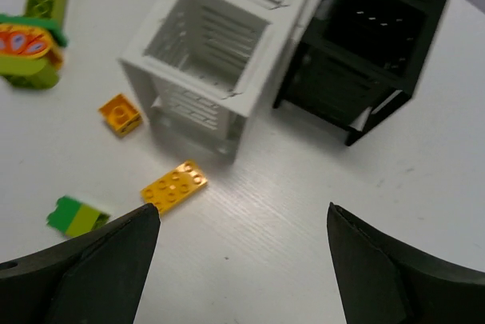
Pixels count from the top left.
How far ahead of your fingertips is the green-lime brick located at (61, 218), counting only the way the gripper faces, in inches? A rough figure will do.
3
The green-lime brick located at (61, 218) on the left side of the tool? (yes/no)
Yes
